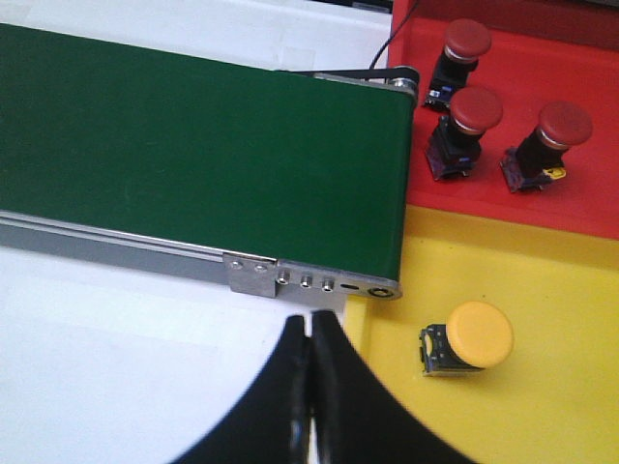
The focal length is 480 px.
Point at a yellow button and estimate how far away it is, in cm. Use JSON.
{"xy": [480, 333], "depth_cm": 27.0}
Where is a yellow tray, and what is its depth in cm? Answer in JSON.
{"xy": [545, 406], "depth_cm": 32.8}
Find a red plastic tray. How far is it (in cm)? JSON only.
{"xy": [532, 72], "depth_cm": 46.4}
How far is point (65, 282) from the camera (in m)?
0.350
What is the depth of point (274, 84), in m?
0.352
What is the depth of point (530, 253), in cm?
37.6
